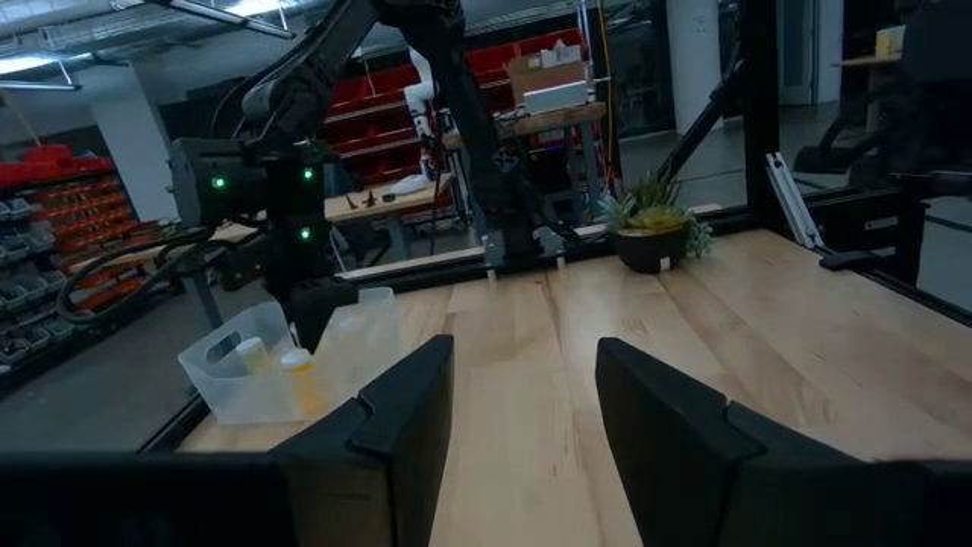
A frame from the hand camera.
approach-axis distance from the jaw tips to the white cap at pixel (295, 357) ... 31.4 cm
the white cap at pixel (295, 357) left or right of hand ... Left
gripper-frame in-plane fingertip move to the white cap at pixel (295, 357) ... 19.5 cm to the left / 17.4 cm down
